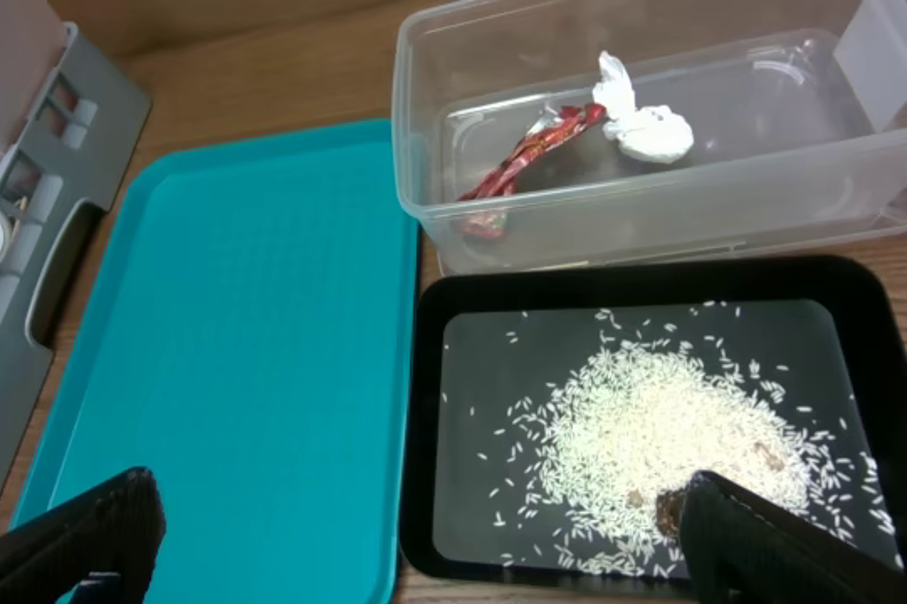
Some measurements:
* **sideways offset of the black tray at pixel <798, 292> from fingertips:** 9.3 inches to the right
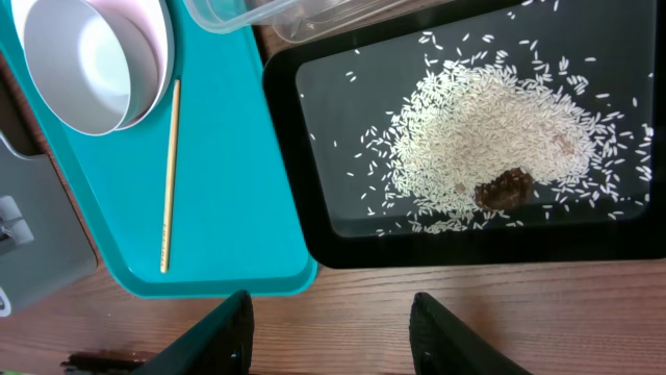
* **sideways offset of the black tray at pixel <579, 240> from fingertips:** 7.4 inches to the right
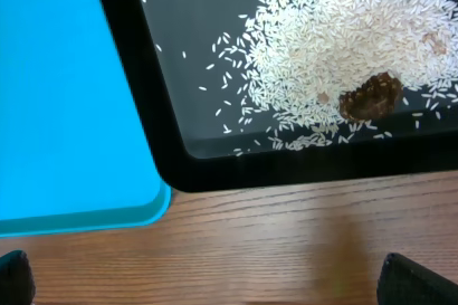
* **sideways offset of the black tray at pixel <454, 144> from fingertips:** 7.0 inches to the right
